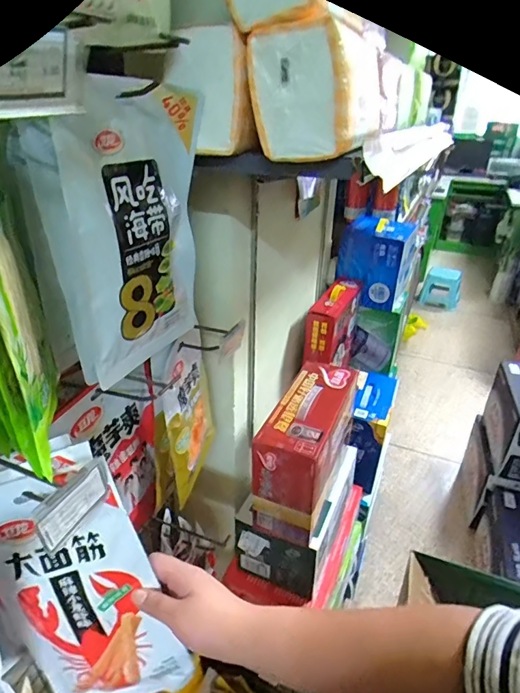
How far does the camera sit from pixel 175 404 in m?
0.58

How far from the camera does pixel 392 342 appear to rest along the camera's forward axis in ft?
4.15

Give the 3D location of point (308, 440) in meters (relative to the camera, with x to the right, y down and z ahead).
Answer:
(0.075, 0.148, 0.691)

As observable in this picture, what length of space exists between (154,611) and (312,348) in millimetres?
741

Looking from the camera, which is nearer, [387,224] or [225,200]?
[225,200]

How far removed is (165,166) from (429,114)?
66.0 cm

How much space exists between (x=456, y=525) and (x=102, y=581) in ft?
5.75

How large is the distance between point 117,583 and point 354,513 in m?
0.77

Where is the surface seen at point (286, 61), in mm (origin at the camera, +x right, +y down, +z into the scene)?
(22, -242, 374)

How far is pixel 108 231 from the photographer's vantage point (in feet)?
1.27

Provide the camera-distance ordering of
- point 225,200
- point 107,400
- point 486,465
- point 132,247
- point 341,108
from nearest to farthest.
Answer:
1. point 341,108
2. point 132,247
3. point 107,400
4. point 225,200
5. point 486,465

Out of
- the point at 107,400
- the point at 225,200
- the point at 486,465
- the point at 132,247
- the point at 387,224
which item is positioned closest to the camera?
the point at 132,247

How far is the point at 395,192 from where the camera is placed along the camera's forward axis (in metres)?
1.28

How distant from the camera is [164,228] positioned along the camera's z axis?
1.478 feet

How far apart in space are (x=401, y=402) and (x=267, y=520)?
1.97 metres

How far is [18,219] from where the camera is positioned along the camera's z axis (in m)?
0.38

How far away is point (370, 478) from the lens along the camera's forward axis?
1.16 meters

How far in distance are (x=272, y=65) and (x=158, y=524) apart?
673mm

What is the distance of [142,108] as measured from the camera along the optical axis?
1.284 feet

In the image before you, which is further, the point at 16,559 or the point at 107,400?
the point at 107,400

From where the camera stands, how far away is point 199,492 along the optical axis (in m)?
0.96

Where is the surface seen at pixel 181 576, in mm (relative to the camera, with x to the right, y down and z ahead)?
(-72, 211, 403)

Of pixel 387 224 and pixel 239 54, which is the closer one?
pixel 239 54
